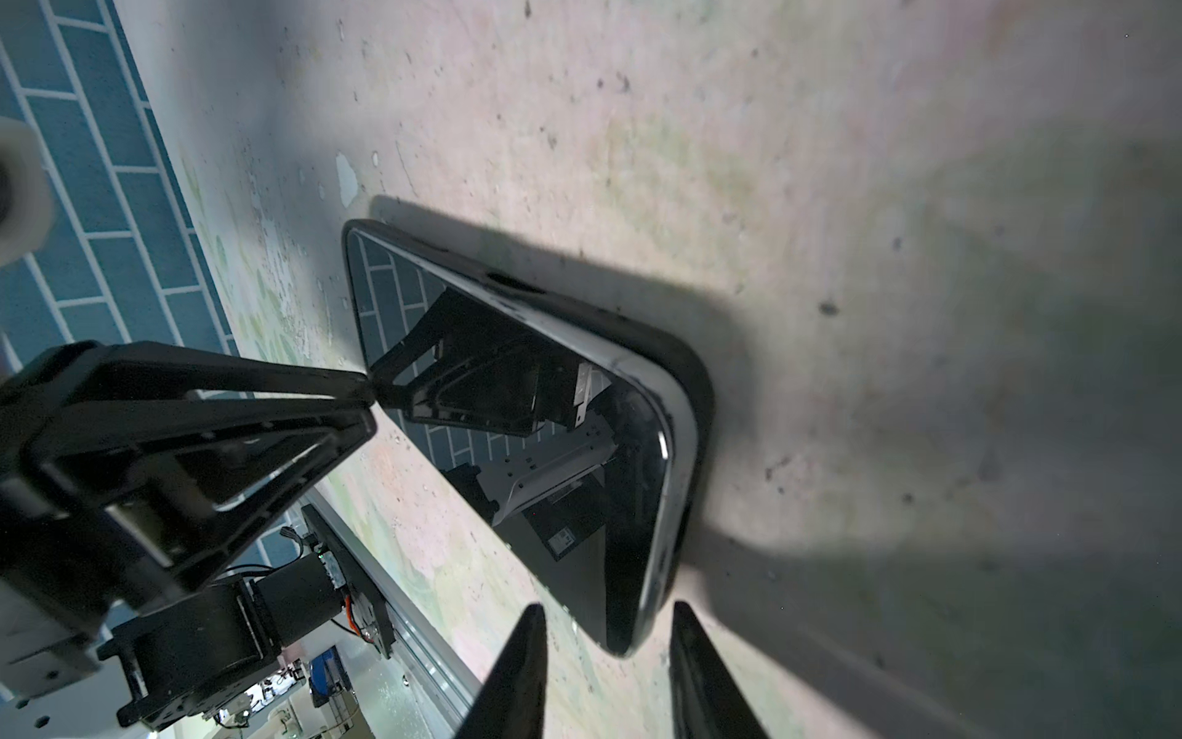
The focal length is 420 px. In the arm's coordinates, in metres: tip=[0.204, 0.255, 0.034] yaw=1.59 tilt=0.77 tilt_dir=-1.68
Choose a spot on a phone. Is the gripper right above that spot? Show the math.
Phone: pixel (556, 404)
Where the gripper would land: (612, 610)
Error right in the image ≈ -0.022 m
Error up in the image ≈ 0.041 m
Image right, in the arm's axes = (cos(yaw), sin(yaw)) = (cos(1.59), sin(1.59)) = (-0.019, 1.000)
Image up, in the arm's axes = (-sin(yaw), cos(yaw)) = (-1.000, -0.019)
Move = error right × image right + error up × image up = -0.022 × (-0.019, 1.000) + 0.041 × (-1.000, -0.019) = (-0.041, -0.023) m
Target = tip + move = (0.204, 0.255) + (-0.041, -0.023) = (0.163, 0.232) m
Length of the move = √((-0.041)² + (-0.023)²) = 0.047 m
Lined up (within 0.02 m)? 0.047 ≥ 0.02, so no
